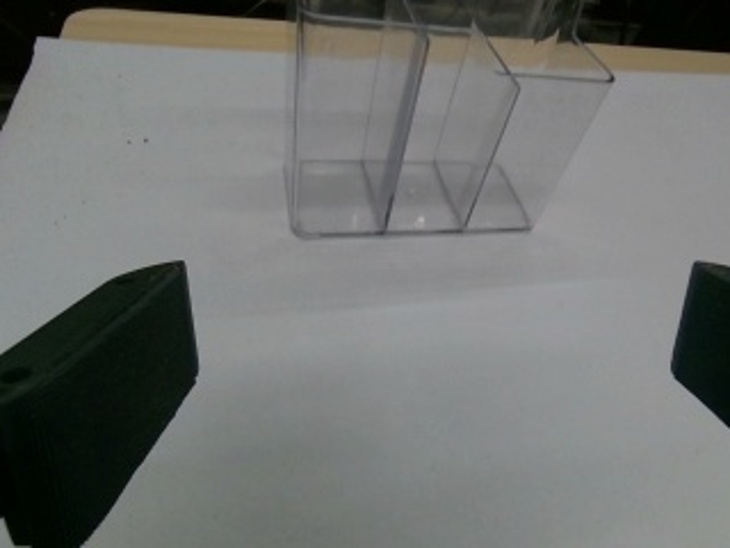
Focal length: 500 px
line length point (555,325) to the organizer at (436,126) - 0.101 m
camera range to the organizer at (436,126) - 0.198 m
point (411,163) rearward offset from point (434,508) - 0.050 m
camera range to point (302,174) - 0.209 m
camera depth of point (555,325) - 0.216 m
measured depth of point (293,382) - 0.183 m
